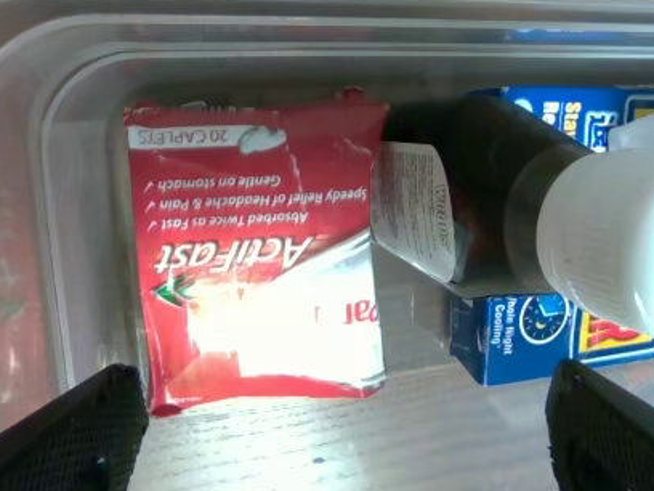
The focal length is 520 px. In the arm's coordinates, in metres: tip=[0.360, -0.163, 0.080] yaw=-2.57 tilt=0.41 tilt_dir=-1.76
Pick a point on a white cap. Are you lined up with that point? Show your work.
White cap: at (651, 217)
Where the gripper would land: (276, 300)
Error right in the picture ≈ 0.044 m
Error up in the picture ≈ 0.035 m
Picture right, in the arm's axes = (cos(yaw), sin(yaw)) = (cos(-2.57), sin(-2.57)) = (-0.841, -0.541)
Picture up, in the arm's axes = (-sin(yaw), cos(yaw)) = (0.541, -0.841)
Move = error right * picture right + error up * picture up = 0.044 * (-0.841, -0.541) + 0.035 * (0.541, -0.841) = (-0.018, -0.053) m
Target = tip + move = (0.360, -0.163) + (-0.018, -0.053) = (0.342, -0.216) m
Distance to move = sqrt((-0.018)^2 + (-0.053)^2) = 0.056 m
Lined up (within 0.02 m)? 0.056 >= 0.02, so no
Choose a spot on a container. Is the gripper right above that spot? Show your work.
Container: at (31, 60)
Where the gripper would land: (276, 300)
Error right in the picture ≈ -0.065 m
Error up in the picture ≈ 0.065 m
Picture right, in the arm's axes = (cos(yaw), sin(yaw)) = (cos(-2.57), sin(-2.57)) = (-0.841, -0.541)
Picture up, in the arm's axes = (-sin(yaw), cos(yaw)) = (0.541, -0.841)
Move = error right * picture right + error up * picture up = -0.065 * (-0.841, -0.541) + 0.065 * (0.541, -0.841) = (0.090, -0.019) m
Target = tip + move = (0.360, -0.163) + (0.090, -0.019) = (0.450, -0.182) m
Distance to move = sqrt(0.090^2 + (-0.019)^2) = 0.092 m
Lined up (within 0.02 m)? 0.092 >= 0.02, so no
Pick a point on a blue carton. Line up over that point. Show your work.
Blue carton: at (515, 331)
Where the gripper would land: (276, 300)
Error right in the picture ≈ 0.084 m
Error up in the picture ≈ -0.022 m
Picture right, in the arm's axes = (cos(yaw), sin(yaw)) = (cos(-2.57), sin(-2.57)) = (-0.841, -0.541)
Picture up, in the arm's axes = (-sin(yaw), cos(yaw)) = (0.541, -0.841)
Move = error right * picture right + error up * picture up = 0.084 * (-0.841, -0.541) + (-0.022) * (0.541, -0.841) = (-0.083, -0.027) m
Target = tip + move = (0.360, -0.163) + (-0.083, -0.027) = (0.277, -0.190) m
Distance to move = sqrt((-0.083)^2 + (-0.027)^2) = 0.087 m
Lined up already (within 0.02 m)? 0.087 >= 0.02, so no
